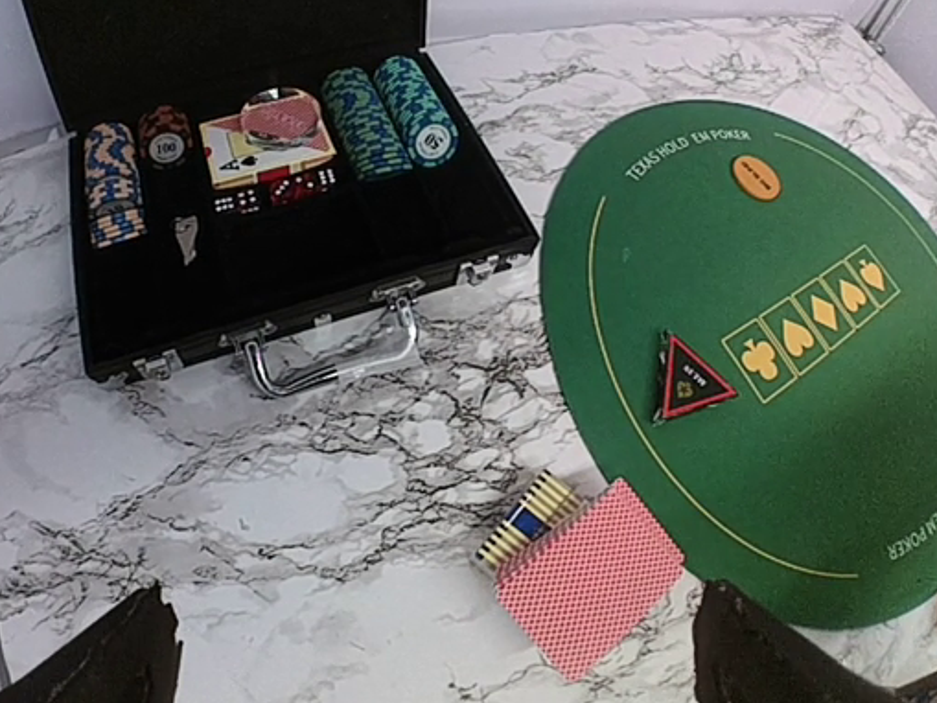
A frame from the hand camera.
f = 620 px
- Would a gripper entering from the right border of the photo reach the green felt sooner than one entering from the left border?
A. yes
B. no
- A
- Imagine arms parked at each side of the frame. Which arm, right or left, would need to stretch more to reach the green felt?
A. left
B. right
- A
